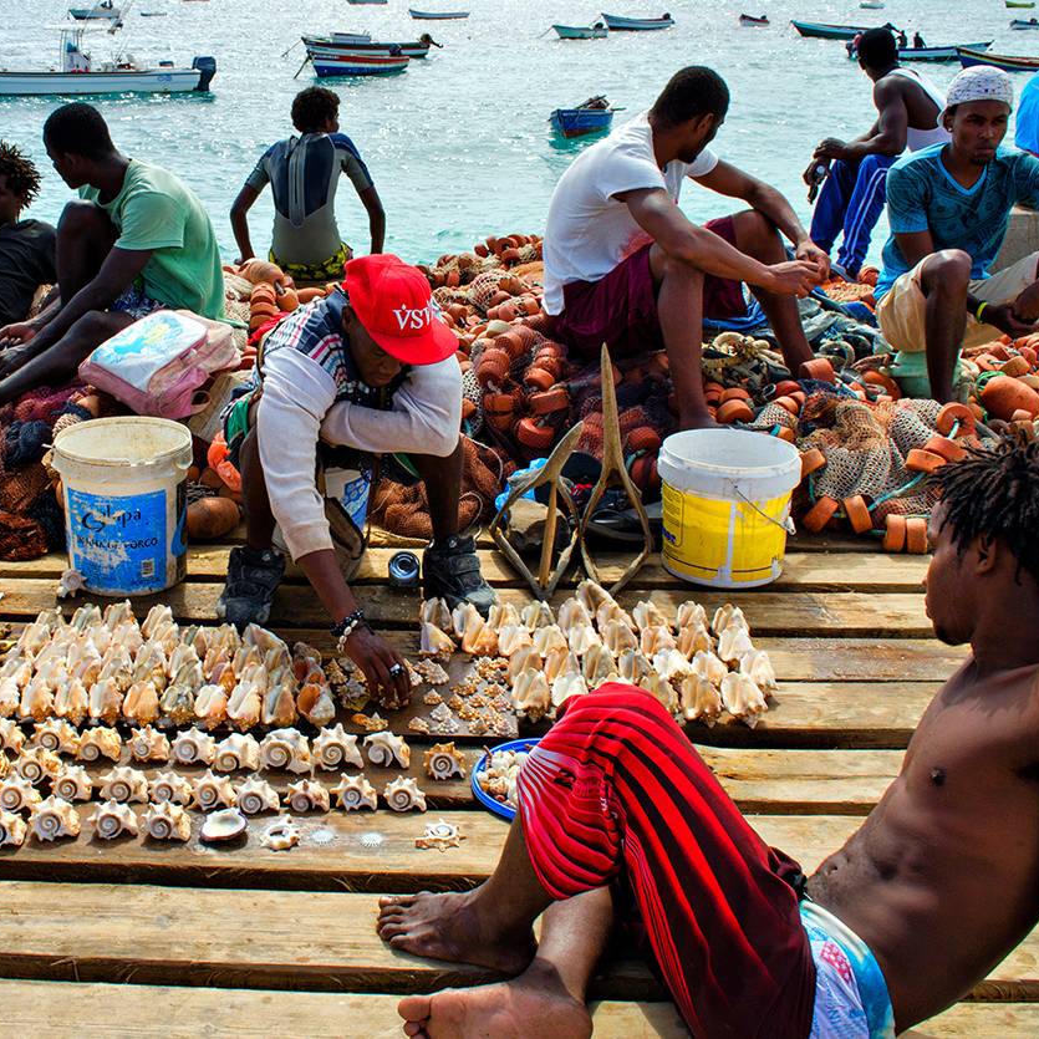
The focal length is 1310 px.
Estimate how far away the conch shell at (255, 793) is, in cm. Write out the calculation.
Edge pixels: (236, 797), (279, 797)
Real size ≈ 8.2 cm
Size in the image = 279 − 236 = 43 px
Distance from the camera = focal length × real size ÷ size in the image = 1310 × 8.2 ÷ 43 = 249.8 cm
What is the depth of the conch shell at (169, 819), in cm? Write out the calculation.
Edge pixels: (143, 822), (191, 822)
Real size ≈ 8.8 cm
Size in the image = 191 − 143 = 48 px
Distance from the camera = focal length × real size ÷ size in the image = 1310 × 8.8 ÷ 48 = 240.2 cm
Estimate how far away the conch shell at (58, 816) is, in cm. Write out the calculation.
Edge pixels: (29, 821), (80, 820)
Real size ≈ 9.3 cm
Size in the image = √((80 − 29)² + (821 − 820)²) = 51 px
Distance from the camera = focal length × real size ÷ size in the image = 1310 × 9.3 ÷ 51 = 238.9 cm
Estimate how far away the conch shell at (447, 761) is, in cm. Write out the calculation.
Edge pixels: (423, 764), (465, 763)
Real size ≈ 8.5 cm
Size in the image = √((465 − 423)² + (764 − 763)²) = 42 px
Distance from the camera = focal length × real size ÷ size in the image = 1310 × 8.5 ÷ 42 = 265.1 cm
